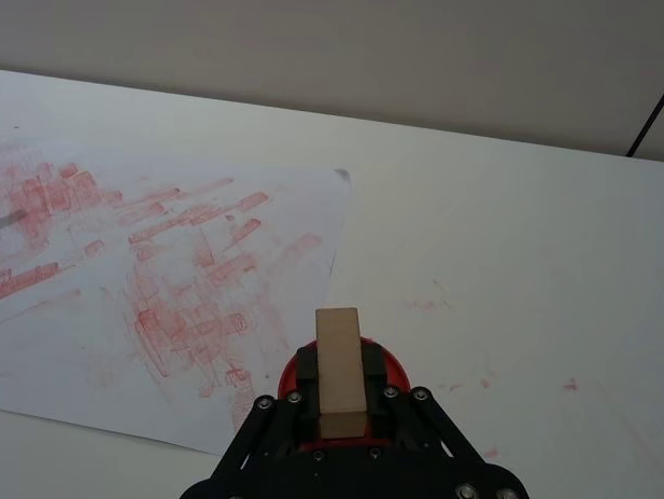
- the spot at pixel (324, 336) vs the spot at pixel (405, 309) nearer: spot at pixel (324, 336)
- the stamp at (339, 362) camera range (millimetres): 158
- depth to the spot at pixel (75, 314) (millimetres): 251
